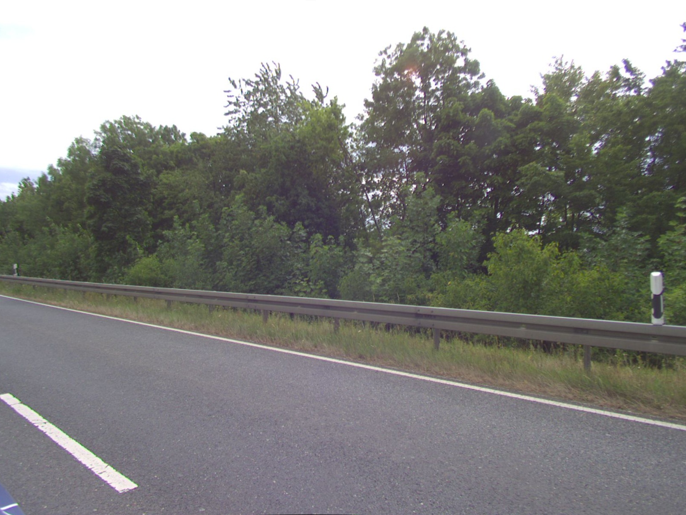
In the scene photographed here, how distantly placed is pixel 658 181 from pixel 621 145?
1528 millimetres

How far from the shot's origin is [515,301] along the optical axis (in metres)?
7.72

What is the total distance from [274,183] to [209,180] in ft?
26.4

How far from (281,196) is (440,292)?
10.3 meters

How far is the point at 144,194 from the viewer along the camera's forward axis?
1899 centimetres

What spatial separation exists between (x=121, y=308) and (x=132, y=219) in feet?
24.4

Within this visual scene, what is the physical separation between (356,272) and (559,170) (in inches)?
249

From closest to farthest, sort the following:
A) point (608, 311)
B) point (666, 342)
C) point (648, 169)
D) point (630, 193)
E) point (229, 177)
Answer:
point (666, 342) → point (608, 311) → point (630, 193) → point (648, 169) → point (229, 177)

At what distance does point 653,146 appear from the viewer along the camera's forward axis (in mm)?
12828

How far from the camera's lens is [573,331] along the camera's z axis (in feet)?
17.4

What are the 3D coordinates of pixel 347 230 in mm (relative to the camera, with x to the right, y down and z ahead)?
(214, -1349, 21803)

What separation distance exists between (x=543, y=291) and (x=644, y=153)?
8.24 metres

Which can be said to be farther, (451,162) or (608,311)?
(451,162)

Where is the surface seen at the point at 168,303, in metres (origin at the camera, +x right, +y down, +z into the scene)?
(-4.86, 1.24, 11.59)

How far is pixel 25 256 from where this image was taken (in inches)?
1072

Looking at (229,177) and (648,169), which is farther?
(229,177)

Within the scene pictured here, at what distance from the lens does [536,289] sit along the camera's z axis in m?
7.69

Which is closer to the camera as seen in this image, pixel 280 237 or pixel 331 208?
pixel 280 237

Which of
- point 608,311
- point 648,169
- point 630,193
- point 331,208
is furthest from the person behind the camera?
point 331,208

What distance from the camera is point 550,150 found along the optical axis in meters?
13.7

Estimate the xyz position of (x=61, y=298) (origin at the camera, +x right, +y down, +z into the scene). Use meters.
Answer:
(-10.26, 1.44, 14.91)

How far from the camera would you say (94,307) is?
41.8 feet

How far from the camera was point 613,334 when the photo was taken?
5.09 metres
